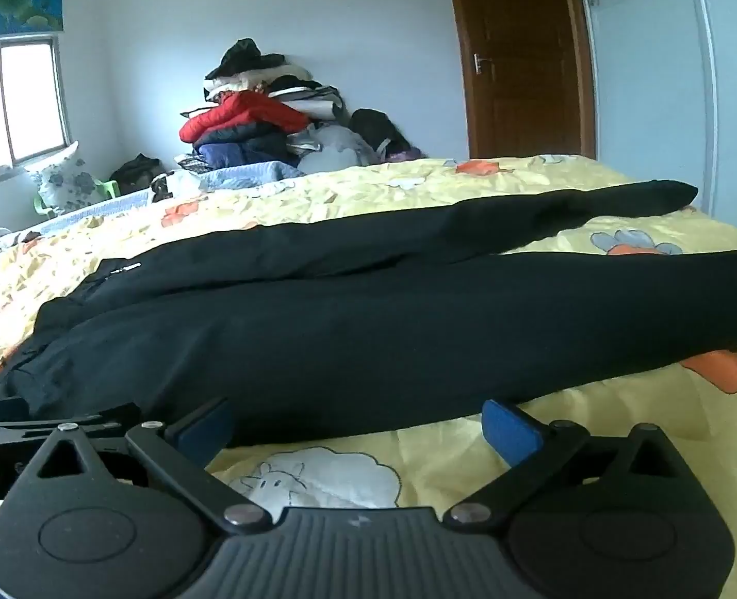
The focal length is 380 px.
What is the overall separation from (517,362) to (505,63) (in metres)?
2.53

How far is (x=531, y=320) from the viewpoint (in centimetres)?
23.6

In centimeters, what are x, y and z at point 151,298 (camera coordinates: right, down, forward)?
(-19.8, -0.2, 31.2)

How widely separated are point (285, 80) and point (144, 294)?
7.052 ft

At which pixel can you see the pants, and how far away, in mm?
(363,326), 245 mm

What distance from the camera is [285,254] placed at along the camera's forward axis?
0.33 metres

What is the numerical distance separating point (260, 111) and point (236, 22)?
109.2 centimetres

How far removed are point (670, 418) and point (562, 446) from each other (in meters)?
0.14

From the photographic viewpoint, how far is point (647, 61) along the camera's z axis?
2.463ft

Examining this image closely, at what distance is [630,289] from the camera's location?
0.25 m

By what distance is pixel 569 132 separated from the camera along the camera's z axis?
2.16 m

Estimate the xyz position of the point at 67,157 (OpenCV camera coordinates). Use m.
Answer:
(-1.911, -0.927, 1.777)

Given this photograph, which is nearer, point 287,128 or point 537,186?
point 537,186

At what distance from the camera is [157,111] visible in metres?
2.41

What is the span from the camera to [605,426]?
158 millimetres

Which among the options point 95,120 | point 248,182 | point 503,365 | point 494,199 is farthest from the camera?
point 95,120

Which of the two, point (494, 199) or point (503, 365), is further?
point (494, 199)

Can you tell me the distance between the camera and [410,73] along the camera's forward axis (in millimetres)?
2219
